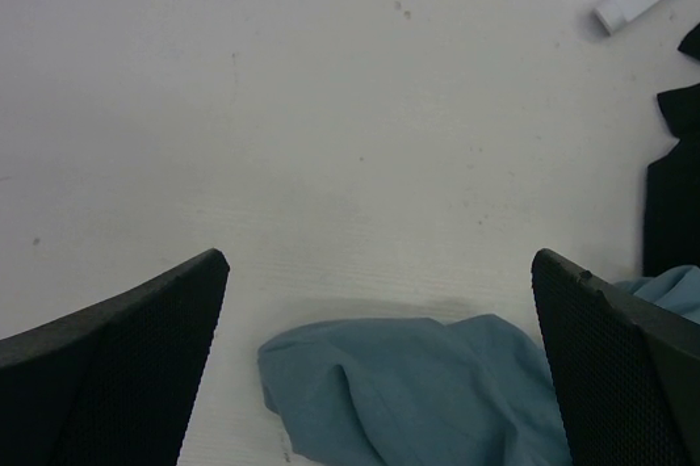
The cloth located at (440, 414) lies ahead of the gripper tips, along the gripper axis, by 3 cm.
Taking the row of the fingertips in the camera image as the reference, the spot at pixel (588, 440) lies below it.
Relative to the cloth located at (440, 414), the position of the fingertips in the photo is higher.
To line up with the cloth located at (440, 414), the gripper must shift right.
